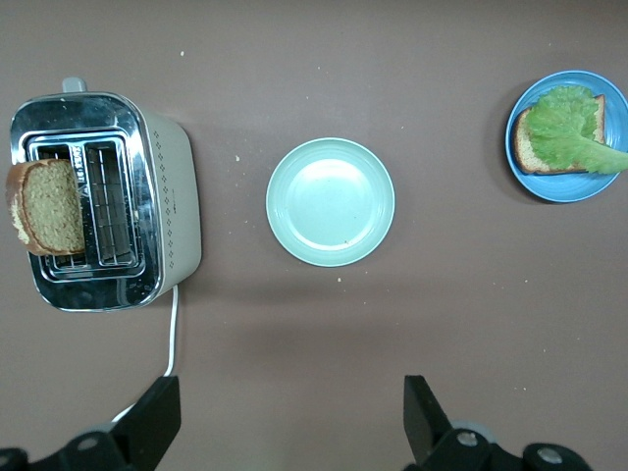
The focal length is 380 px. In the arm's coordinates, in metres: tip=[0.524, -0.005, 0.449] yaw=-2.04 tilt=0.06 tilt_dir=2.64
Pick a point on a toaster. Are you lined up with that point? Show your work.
Toaster: pixel (130, 154)
Going straight down, the gripper lands at: (311, 236)
Offset right in the picture ≈ -0.196 m
Offset up in the picture ≈ 0.121 m
Picture right, in the arm's axes = (cos(yaw), sin(yaw)) = (cos(-2.04), sin(-2.04)) = (-0.452, -0.892)
Picture up, in the arm's axes = (-sin(yaw), cos(yaw)) = (0.892, -0.452)
Move = offset right × picture right + offset up × picture up = -0.196 × (-0.452, -0.892) + 0.121 × (0.892, -0.452) = (0.197, 0.120) m
Target = tip + move = (0.524, -0.005) + (0.197, 0.120) = (0.721, 0.115) m
Distance to move = √(0.197² + 0.120²) = 0.231 m
Lined up (within 0.02 m)? 0.231 ≥ 0.02, so no
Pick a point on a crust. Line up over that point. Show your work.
Crust: pixel (18, 172)
Going straight down, the gripper lands at: (311, 236)
Offset right in the picture ≈ -0.290 m
Offset up in the picture ≈ 0.102 m
Picture right, in the arm's axes = (cos(yaw), sin(yaw)) = (cos(-2.04), sin(-2.04)) = (-0.452, -0.892)
Picture up, in the arm's axes = (-sin(yaw), cos(yaw)) = (0.892, -0.452)
Move = offset right × picture right + offset up × picture up = -0.290 × (-0.452, -0.892) + 0.102 × (0.892, -0.452) = (0.222, 0.213) m
Target = tip + move = (0.524, -0.005) + (0.222, 0.213) = (0.746, 0.208) m
Distance to move = √(0.222² + 0.213²) = 0.308 m
Lined up before the move (within 0.02 m)? 0.308 ≥ 0.02, so no
